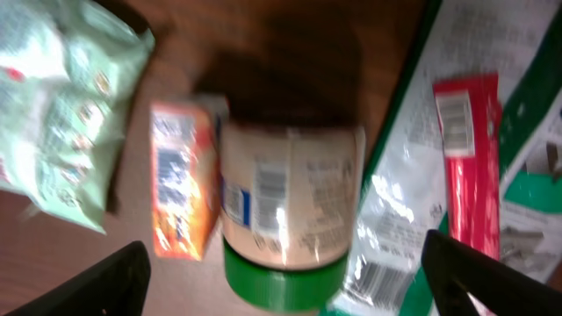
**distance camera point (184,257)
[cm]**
13.6 cm.

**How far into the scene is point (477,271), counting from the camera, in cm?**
7.0 cm.

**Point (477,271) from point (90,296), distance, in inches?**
3.8 in.

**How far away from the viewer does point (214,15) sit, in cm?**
15.3 cm.

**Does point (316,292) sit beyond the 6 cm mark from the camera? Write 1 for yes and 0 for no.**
1

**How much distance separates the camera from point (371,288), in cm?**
18.5 cm.

